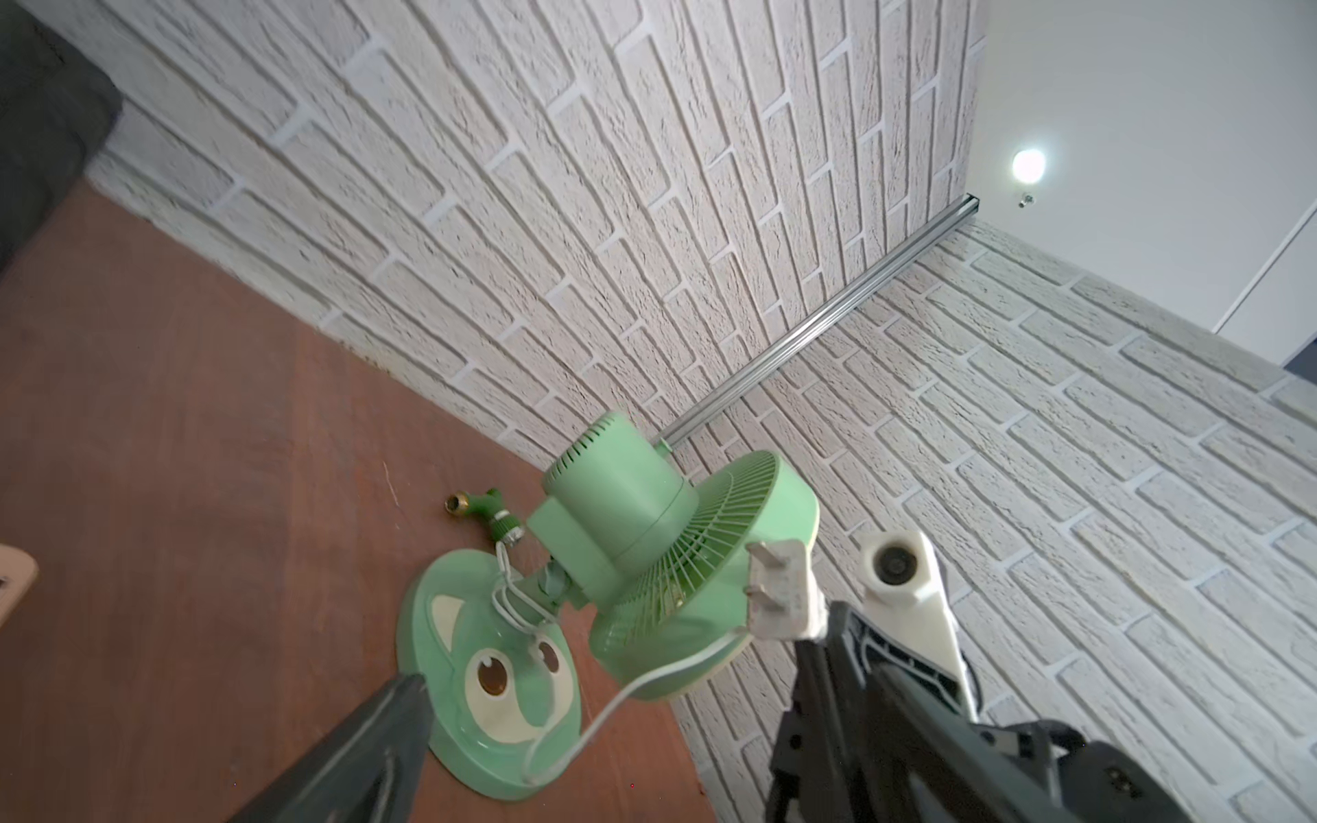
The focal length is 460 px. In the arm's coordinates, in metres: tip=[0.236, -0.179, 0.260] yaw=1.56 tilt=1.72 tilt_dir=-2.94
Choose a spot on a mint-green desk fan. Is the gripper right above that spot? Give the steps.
Mint-green desk fan: pixel (647, 538)
Spot straight below the gripper: below the image
Offset right in the image ≈ 0.069 m
Offset up in the image ≈ 0.248 m
Image right, in the arm's axes = (cos(yaw), sin(yaw)) = (cos(1.56), sin(1.56)) = (0.011, 1.000)
Image up, in the arm's axes = (-sin(yaw), cos(yaw)) = (-1.000, 0.011)
Move = offset right × image right + offset up × image up = 0.069 × (0.011, 1.000) + 0.248 × (-1.000, 0.011) = (-0.247, 0.072) m
New position = tip + move = (0.236, -0.179) + (-0.247, 0.072) = (-0.011, -0.107) m
Distance to move = √((-0.247)² + 0.072²) = 0.257 m
Lined up (within 0.02 m)? 0.257 ≥ 0.02, so no
